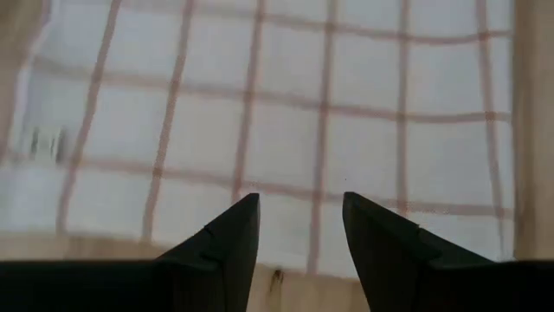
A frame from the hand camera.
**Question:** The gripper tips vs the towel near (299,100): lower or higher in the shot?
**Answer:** The gripper tips are lower in the shot.

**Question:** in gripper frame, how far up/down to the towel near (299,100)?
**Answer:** The gripper should go 24 mm up.

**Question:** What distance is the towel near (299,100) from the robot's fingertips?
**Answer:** Around 124 mm to the towel near (299,100).

